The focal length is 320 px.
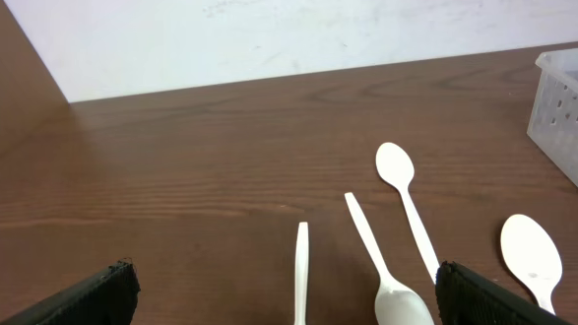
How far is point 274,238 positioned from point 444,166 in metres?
0.200

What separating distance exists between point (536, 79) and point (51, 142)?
764 millimetres

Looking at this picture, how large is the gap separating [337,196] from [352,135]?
0.370 feet

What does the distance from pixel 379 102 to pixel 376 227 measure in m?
0.237

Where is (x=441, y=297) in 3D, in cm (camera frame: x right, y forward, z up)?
(4.5, 9.3, -4.0)

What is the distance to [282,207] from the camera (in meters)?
0.335

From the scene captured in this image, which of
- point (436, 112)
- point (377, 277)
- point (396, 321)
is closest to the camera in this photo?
point (396, 321)

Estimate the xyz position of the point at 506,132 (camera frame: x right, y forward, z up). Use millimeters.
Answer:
(256, 379, 35)

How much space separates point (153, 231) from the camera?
0.333 meters

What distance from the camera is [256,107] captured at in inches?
20.36

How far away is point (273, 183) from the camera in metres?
0.367

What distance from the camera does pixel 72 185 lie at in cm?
42.1

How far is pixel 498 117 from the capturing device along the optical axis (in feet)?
1.325

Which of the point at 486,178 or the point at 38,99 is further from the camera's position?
the point at 38,99

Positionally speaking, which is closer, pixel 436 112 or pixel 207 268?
pixel 207 268

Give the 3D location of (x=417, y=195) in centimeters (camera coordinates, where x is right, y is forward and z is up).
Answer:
(12.8, 32.2, -3.3)

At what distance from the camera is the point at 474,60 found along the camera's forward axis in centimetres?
53.9

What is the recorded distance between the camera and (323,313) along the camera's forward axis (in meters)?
0.241

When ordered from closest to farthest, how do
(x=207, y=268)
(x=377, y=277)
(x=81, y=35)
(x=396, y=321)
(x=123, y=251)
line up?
1. (x=396, y=321)
2. (x=377, y=277)
3. (x=207, y=268)
4. (x=123, y=251)
5. (x=81, y=35)

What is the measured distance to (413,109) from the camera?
44.7cm

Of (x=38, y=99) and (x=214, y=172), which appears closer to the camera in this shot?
(x=214, y=172)

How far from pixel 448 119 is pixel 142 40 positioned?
1.671 feet

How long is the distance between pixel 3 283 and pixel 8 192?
0.181 metres
